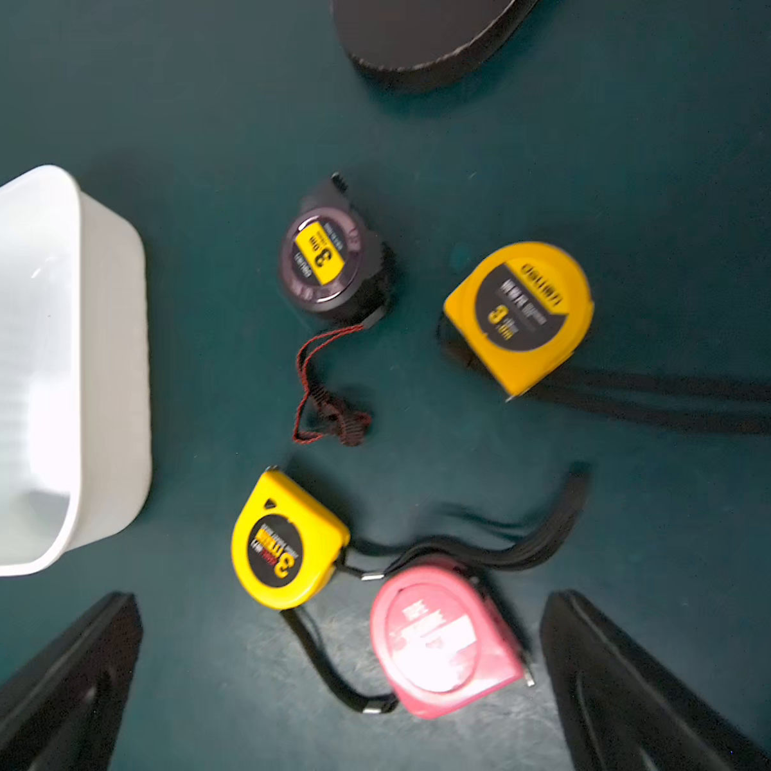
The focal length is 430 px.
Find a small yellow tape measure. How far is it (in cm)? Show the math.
Position in the image: (520, 306)
Edge pixels: (486, 257), (566, 360)
Size in pixels = sqrt((566 - 486)^2 + (360 - 257)^2) = 130 px
Real size: about 5.9 cm
Distance from the camera = focal length * real size / size in pixels = 430 * 5.9 / 130 = 19.5 cm
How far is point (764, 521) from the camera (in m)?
0.18
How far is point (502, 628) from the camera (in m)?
0.20
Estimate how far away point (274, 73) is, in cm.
31.5
